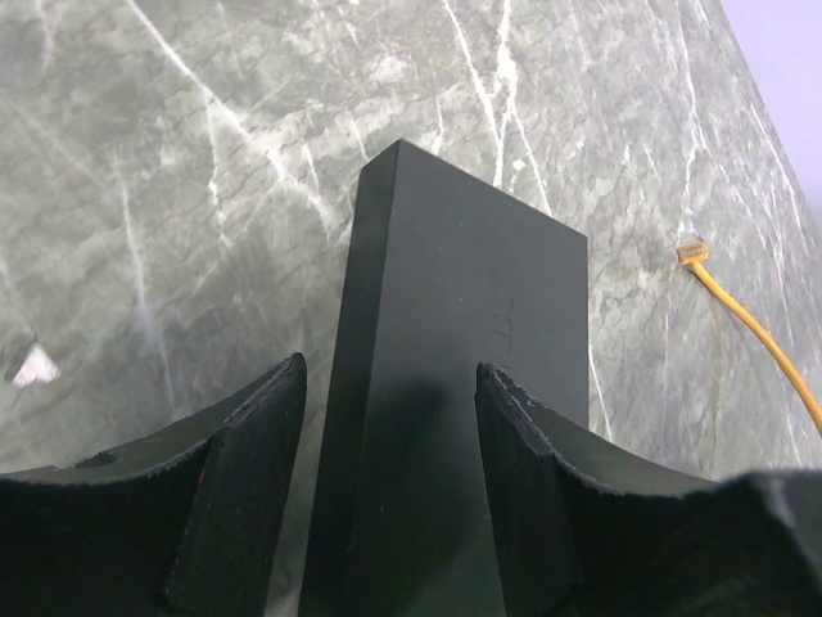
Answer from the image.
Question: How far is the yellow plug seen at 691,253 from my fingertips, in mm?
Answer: My estimate: 257 millimetres.

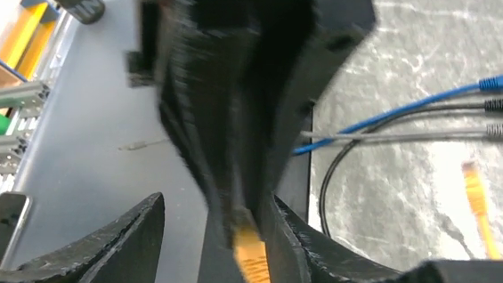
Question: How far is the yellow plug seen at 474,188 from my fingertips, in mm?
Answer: My estimate: 305 millimetres.

